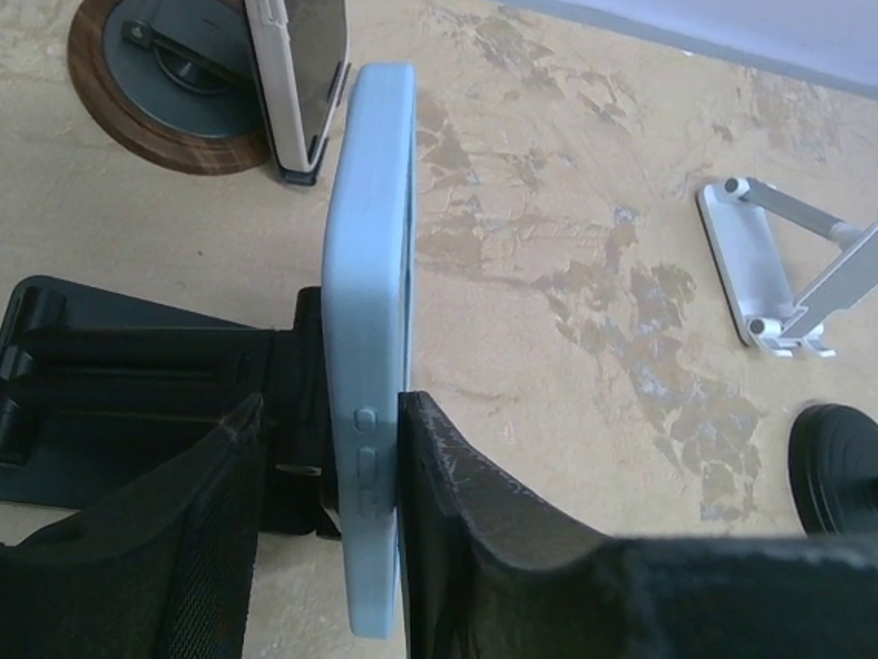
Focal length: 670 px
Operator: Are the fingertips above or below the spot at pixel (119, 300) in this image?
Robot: Below
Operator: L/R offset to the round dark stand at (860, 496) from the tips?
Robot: 29.0 centimetres to the right
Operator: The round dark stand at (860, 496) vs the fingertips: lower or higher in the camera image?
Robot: Lower
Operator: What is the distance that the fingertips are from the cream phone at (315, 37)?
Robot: Approx. 15.0 centimetres
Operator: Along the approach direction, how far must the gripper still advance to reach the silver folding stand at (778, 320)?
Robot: Approx. 17.6 centimetres
